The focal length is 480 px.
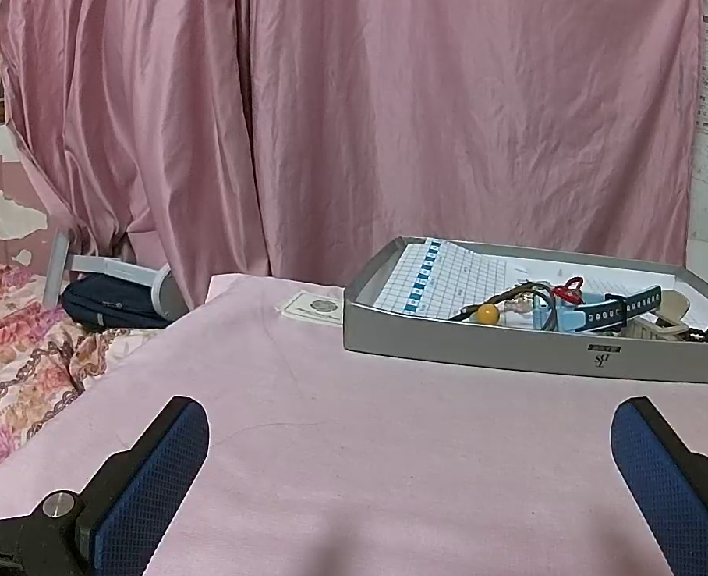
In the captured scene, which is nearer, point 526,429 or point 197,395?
point 526,429

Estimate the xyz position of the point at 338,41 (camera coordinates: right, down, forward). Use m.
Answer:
(-0.040, -0.494, 0.877)

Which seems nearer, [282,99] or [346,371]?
[346,371]

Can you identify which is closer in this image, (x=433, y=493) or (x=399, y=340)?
(x=433, y=493)

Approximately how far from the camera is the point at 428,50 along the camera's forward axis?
0.845 metres

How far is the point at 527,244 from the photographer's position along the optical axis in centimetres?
89.2

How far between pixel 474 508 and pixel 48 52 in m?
1.391

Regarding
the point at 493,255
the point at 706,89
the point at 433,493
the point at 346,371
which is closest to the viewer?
the point at 433,493

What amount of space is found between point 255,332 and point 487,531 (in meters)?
0.232

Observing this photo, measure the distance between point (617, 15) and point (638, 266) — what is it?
57.5 cm

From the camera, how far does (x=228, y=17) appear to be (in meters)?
0.794

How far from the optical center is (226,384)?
283 millimetres

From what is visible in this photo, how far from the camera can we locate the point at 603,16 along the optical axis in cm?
71.6

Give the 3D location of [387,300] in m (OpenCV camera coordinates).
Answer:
(0.030, 0.011, 0.422)

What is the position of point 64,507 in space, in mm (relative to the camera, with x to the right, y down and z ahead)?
(-54, 40, 69)

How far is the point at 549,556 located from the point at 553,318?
0.659ft

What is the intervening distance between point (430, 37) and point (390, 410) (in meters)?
0.806

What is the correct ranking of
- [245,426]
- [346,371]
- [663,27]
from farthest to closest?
1. [663,27]
2. [346,371]
3. [245,426]

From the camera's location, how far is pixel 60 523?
6.5 cm

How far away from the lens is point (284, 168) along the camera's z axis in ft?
2.892

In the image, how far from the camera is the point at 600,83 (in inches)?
30.04

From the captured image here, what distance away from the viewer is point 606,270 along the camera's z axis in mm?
497

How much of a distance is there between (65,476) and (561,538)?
222 millimetres
